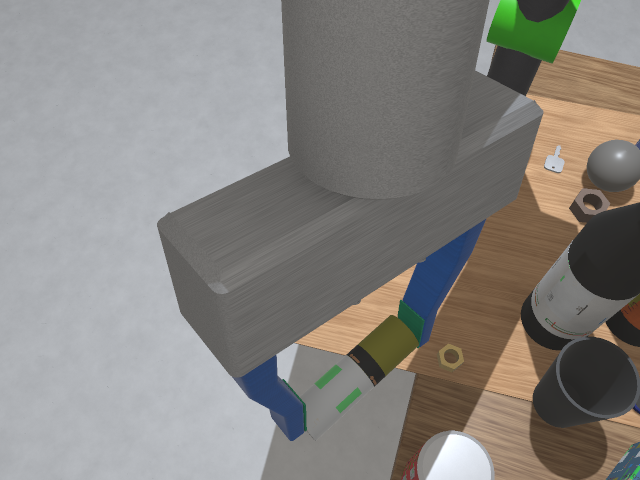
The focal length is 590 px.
Q: The ball located at column 614, row 165 — depth? A rough figure will do. Say it as you would aloud.
A: seven hundred thirty millimetres
Q: Quick one: depth of the point at column 290, row 315? A rough figure will do. Say it as you would aloud.
A: one hundred eighty-seven millimetres
Q: Distance of the nut located at column 593, row 200 from the lens? A rough figure will do. Say it as you would aloud.
A: seven hundred sixty-four millimetres
Q: In terms of depth, which comes first from the camera: the point at column 367, row 365 or the cup located at column 587, row 383?
A: the point at column 367, row 365
Q: Looking at this photo, what's the depth of the point at column 105, row 377? A rough figure will do. Say it as you would aloud.
A: one thousand five hundred ninety-nine millimetres
Q: Estimate the extra distance from the camera to the point at column 400, row 347 compared with the point at column 374, row 284. A rough figure will do. Say it as you would aloud.
A: eighty millimetres
Q: what is distance of the point at column 383, row 79 to the camera
A rough figure will do. Say it as you would aloud.
A: one hundred forty-eight millimetres
